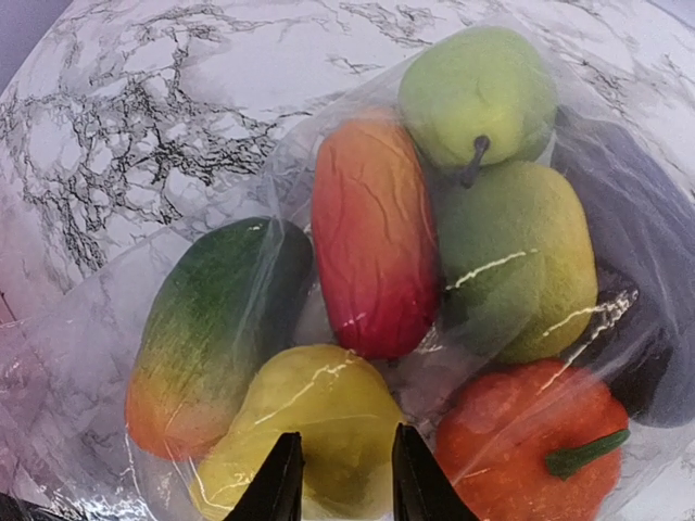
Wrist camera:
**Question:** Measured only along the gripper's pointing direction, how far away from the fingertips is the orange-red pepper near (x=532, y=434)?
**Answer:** 0.7 cm

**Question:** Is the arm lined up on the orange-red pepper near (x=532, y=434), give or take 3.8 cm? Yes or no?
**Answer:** No

